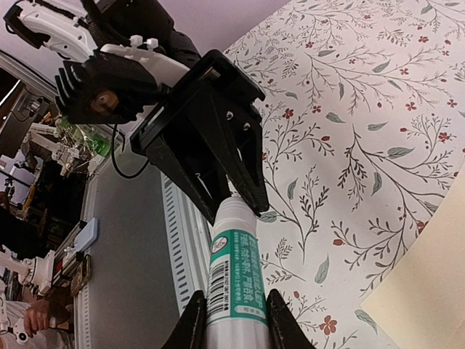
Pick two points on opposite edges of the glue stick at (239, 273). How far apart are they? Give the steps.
Real span ≈ 2.1 cm
Edge pixels: (209, 273), (261, 273)
Span in the image = 261 - 209 = 52 px
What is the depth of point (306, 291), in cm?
23.0
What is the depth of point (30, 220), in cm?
234.5
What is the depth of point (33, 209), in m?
2.479
